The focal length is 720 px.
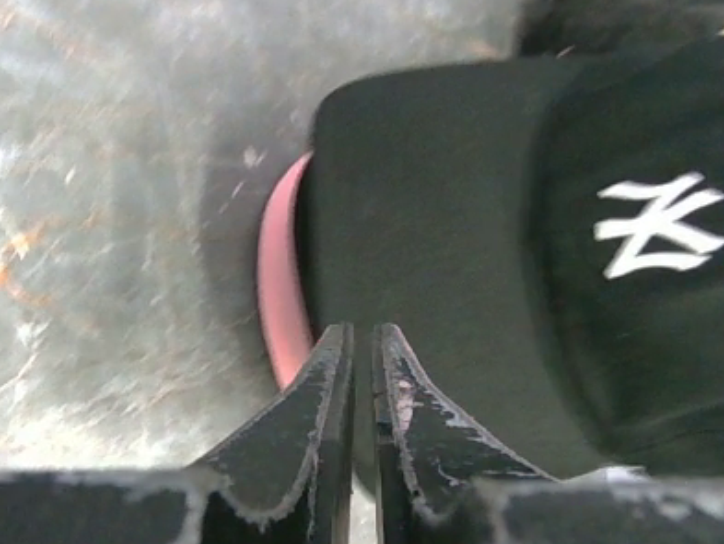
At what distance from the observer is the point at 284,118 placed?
338mm

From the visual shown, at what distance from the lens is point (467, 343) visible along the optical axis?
0.763 ft

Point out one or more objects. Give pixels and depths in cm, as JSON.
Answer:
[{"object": "pink hat", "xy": [273, 273], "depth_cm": 29.3}]

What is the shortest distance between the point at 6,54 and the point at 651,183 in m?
0.208

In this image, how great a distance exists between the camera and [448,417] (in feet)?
0.312

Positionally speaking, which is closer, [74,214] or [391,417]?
[391,417]

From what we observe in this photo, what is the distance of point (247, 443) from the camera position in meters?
0.087

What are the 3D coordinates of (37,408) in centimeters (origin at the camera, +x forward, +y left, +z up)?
(22.1, 9.9, -4.2)

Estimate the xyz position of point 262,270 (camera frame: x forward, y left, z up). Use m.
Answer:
(0.299, 0.041, 0.001)

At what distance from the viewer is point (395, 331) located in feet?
0.455

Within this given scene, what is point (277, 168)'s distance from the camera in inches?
12.99

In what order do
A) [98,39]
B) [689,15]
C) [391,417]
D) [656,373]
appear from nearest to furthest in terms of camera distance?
[391,417], [656,373], [98,39], [689,15]

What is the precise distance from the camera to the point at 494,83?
26.7cm

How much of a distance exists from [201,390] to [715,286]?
0.604 feet

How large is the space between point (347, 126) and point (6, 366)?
5.13 inches

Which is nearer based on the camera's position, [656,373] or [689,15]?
[656,373]

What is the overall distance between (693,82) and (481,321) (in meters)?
0.108

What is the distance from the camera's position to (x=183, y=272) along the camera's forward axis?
276mm
